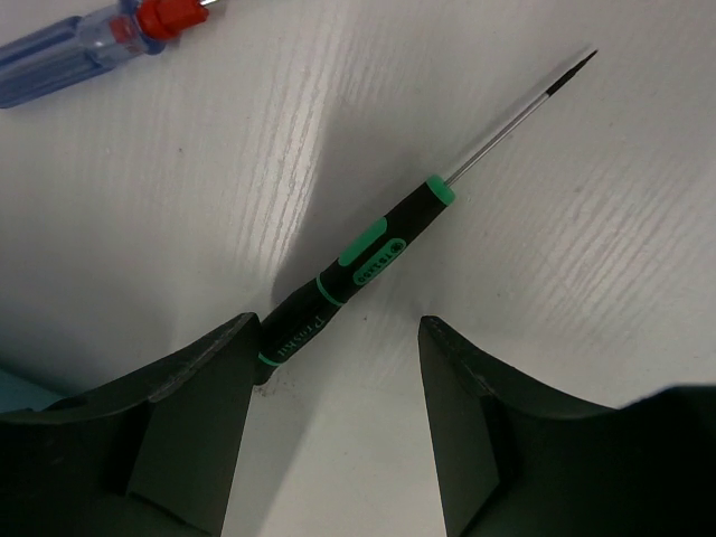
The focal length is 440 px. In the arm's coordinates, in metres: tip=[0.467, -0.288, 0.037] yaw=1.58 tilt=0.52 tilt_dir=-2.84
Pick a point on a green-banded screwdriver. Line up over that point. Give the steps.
Green-banded screwdriver: at (356, 269)
Spot straight below the gripper: (341, 315)
Error right in the image: about 0.007 m
Error up in the image: about 0.024 m
Image right, in the arm's axes = (cos(yaw), sin(yaw)) = (cos(1.58), sin(1.58)) = (-0.009, 1.000)
Image up, in the arm's axes = (-sin(yaw), cos(yaw)) = (-1.000, -0.009)
Move = error right * image right + error up * image up = 0.007 * (-0.009, 1.000) + 0.024 * (-1.000, -0.009) = (-0.024, 0.007) m
New position = tip + move = (0.467, -0.288) + (-0.024, 0.007) = (0.443, -0.281) m
Distance to move = sqrt((-0.024)^2 + 0.007^2) = 0.025 m
Already lined up (within 0.02 m)? 0.025 >= 0.02, so no
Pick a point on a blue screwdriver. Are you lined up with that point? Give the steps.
Blue screwdriver: at (67, 50)
Spot straight below the gripper: (341, 315)
Error right in the image: about -0.075 m
Error up in the image: about 0.085 m
Image right, in the arm's axes = (cos(yaw), sin(yaw)) = (cos(1.58), sin(1.58)) = (-0.009, 1.000)
Image up, in the arm's axes = (-sin(yaw), cos(yaw)) = (-1.000, -0.009)
Move = error right * image right + error up * image up = -0.075 * (-0.009, 1.000) + 0.085 * (-1.000, -0.009) = (-0.084, -0.076) m
New position = tip + move = (0.467, -0.288) + (-0.084, -0.076) = (0.383, -0.364) m
Distance to move = sqrt((-0.084)^2 + (-0.076)^2) = 0.113 m
Lined up (within 0.02 m)? 0.113 >= 0.02, so no
